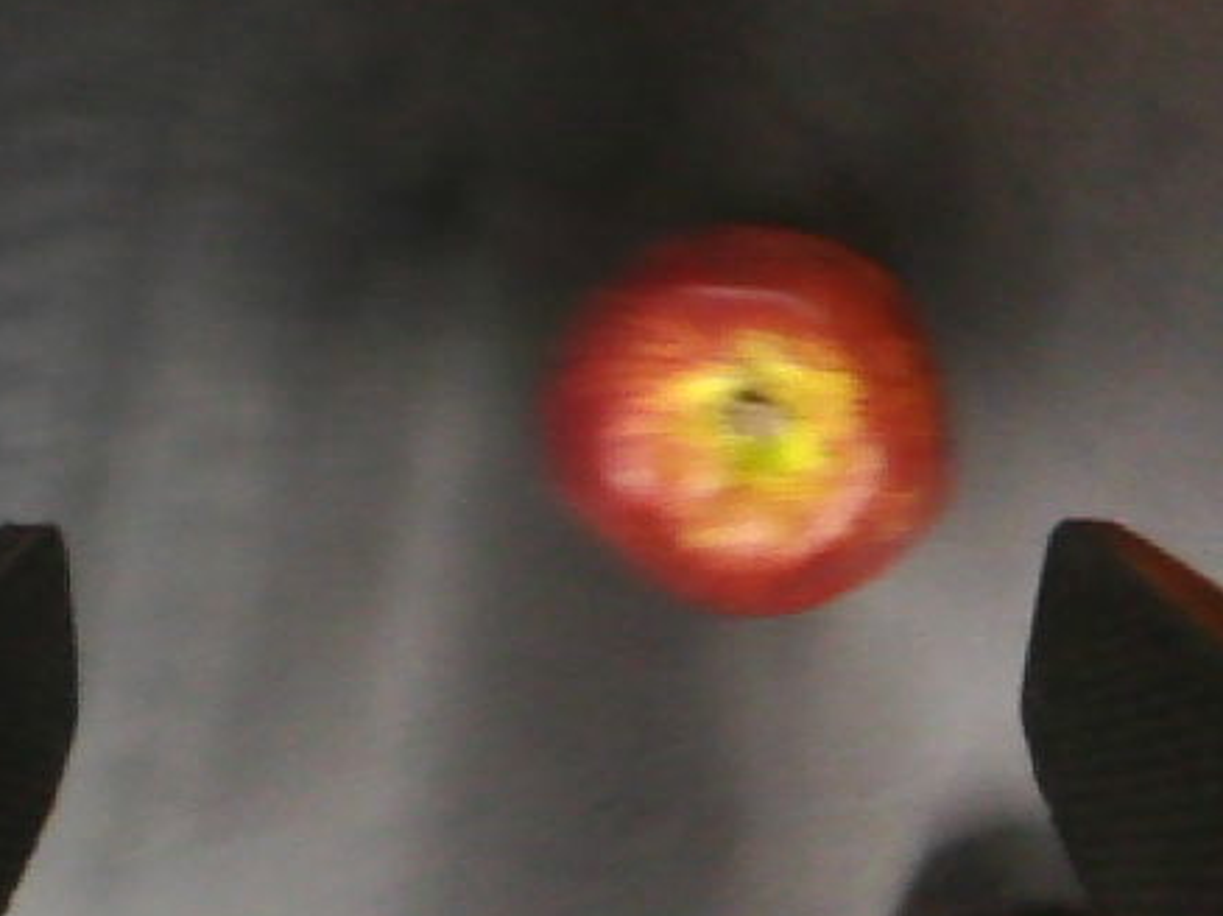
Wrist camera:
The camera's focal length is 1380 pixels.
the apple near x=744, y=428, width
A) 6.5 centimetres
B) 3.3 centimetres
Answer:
A
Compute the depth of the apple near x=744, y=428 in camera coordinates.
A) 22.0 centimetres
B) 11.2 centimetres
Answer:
A
